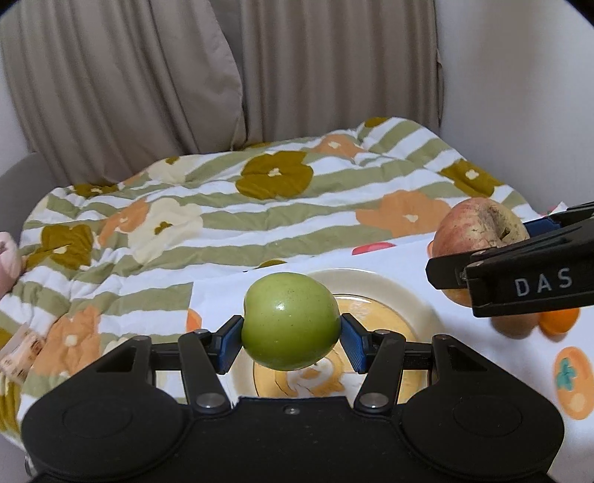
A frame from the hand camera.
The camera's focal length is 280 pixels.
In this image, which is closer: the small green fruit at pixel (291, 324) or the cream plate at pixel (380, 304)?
the small green fruit
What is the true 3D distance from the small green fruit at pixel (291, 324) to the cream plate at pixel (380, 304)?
18.8 centimeters
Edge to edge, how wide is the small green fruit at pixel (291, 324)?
4.7 centimeters
